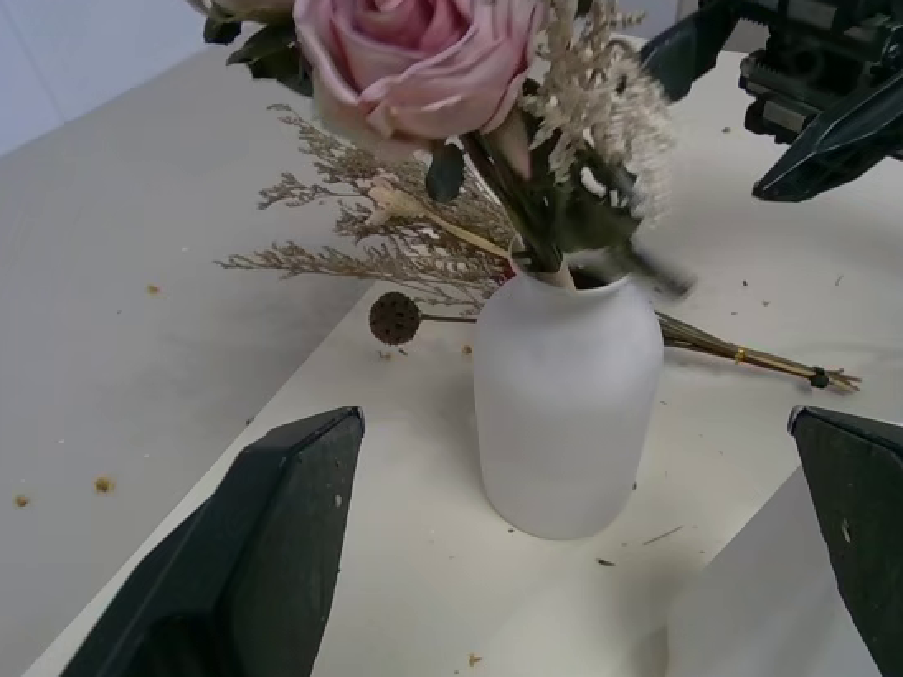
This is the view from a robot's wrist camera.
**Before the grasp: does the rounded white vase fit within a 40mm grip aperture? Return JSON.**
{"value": false}

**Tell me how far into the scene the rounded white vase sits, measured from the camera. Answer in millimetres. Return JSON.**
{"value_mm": 222}

